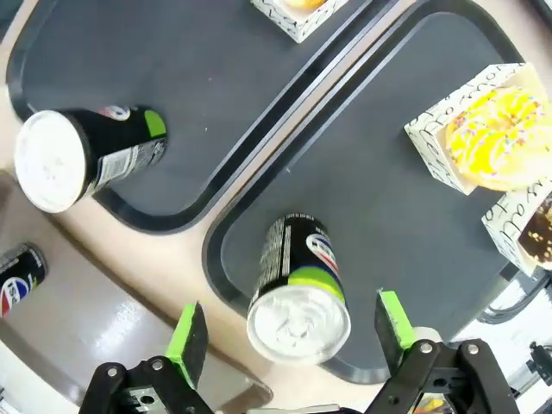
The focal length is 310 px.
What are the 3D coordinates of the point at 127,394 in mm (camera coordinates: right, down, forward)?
(-47, 58, 79)

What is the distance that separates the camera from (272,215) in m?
0.254

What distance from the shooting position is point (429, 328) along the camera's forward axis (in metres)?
0.289

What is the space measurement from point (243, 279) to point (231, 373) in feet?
0.415

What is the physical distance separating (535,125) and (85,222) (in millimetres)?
373

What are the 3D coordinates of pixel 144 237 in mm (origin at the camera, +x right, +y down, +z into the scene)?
(-119, 24, 265)

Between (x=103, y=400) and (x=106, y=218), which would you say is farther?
(x=106, y=218)

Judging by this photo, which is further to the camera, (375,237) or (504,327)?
(504,327)

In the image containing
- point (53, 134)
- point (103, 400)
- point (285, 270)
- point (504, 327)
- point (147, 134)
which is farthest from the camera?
point (504, 327)

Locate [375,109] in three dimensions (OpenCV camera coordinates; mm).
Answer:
(76, -78, 223)

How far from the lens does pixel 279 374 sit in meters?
0.317

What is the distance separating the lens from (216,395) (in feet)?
1.070

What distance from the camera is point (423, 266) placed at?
0.876ft

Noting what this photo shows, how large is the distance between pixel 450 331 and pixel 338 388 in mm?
145

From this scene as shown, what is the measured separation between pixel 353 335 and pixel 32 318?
40.3 cm

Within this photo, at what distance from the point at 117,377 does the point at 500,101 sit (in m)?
0.264

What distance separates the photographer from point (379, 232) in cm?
25.7

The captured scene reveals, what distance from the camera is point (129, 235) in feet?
0.871

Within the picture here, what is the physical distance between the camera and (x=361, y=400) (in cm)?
33.3

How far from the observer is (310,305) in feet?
0.483

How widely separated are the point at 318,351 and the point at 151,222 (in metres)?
0.178

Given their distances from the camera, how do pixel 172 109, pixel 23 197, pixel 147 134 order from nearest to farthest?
1. pixel 147 134
2. pixel 172 109
3. pixel 23 197

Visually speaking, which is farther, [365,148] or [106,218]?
[106,218]
